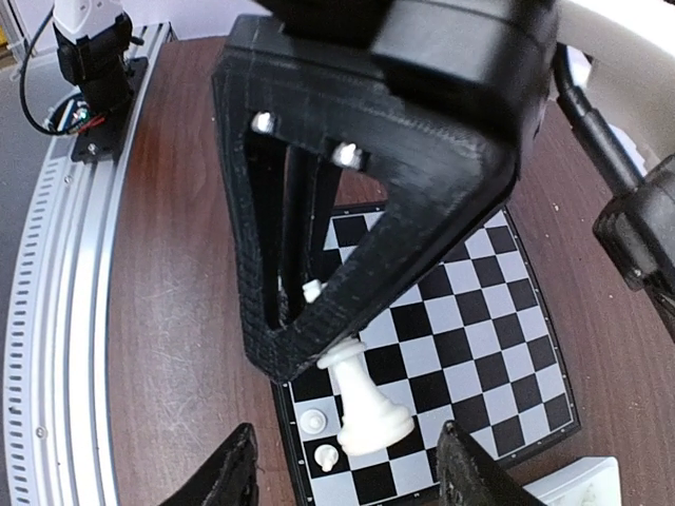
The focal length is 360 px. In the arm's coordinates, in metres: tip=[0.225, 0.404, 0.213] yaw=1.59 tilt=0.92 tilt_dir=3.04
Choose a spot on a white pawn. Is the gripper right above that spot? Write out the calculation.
White pawn: at (375, 422)
Going straight down, the gripper lands at: (348, 441)
Gap right in the image ≈ 0.003 m
Gap up in the image ≈ 0.006 m
Image right, in the arm's axes = (cos(yaw), sin(yaw)) = (cos(1.59), sin(1.59)) = (-0.019, 1.000)
Image up, in the arm's axes = (-sin(yaw), cos(yaw)) = (-1.000, -0.019)
Move = gap right × image right + gap up × image up = 0.003 × (-0.019, 1.000) + 0.006 × (-1.000, -0.019) = (-0.006, 0.003) m
New position = tip + move = (0.225, 0.404) + (-0.006, 0.003) = (0.219, 0.407) m
Length of the move = √((-0.006)² + 0.003²) = 0.007 m
Lined up (within 0.02 m)? 0.007 < 0.02, so yes
